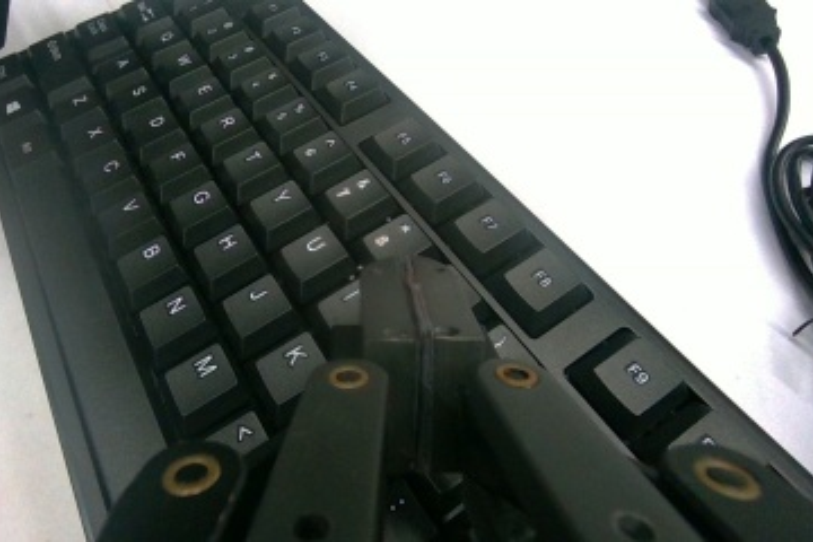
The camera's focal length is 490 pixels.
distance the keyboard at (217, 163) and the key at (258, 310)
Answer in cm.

5 cm

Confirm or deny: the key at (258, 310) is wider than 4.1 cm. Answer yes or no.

no

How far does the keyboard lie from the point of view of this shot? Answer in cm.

15 cm

